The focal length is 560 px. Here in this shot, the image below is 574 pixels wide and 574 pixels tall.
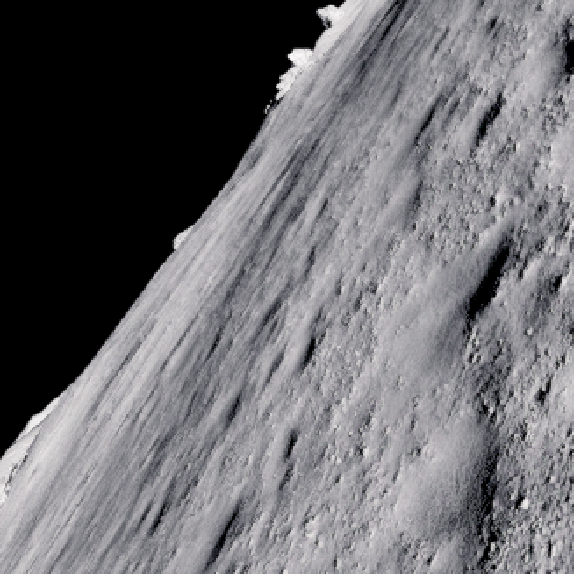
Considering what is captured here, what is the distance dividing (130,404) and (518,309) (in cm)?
1790

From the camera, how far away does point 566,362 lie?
2.96 metres

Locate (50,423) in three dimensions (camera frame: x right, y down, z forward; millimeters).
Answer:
(-14578, 8786, 37164)

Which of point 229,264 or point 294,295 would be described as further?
point 229,264

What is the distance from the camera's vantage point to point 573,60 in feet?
15.7

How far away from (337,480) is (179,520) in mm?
4144

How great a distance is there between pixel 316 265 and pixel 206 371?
13.9 feet

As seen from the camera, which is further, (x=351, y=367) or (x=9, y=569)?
(x=9, y=569)

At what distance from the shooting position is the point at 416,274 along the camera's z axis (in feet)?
17.5

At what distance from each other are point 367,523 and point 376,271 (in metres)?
3.14

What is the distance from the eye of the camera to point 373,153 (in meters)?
9.30

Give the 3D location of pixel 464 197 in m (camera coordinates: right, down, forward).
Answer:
(1.71, -0.85, 5.29)

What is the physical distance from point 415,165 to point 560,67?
233 centimetres

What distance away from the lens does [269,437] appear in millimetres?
6503

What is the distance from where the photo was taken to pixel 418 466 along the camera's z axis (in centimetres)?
368

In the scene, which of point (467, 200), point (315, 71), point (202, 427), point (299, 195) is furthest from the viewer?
point (315, 71)

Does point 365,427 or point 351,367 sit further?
point 351,367

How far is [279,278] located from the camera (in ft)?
34.1

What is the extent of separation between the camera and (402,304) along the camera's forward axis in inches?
207

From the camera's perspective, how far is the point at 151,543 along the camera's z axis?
8.51 metres

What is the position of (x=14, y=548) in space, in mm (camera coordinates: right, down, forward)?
(-12378, 12213, 27059)

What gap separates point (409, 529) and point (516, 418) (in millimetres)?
1024

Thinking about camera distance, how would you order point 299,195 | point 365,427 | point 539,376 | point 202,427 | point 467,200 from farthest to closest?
point 299,195 → point 202,427 → point 467,200 → point 365,427 → point 539,376
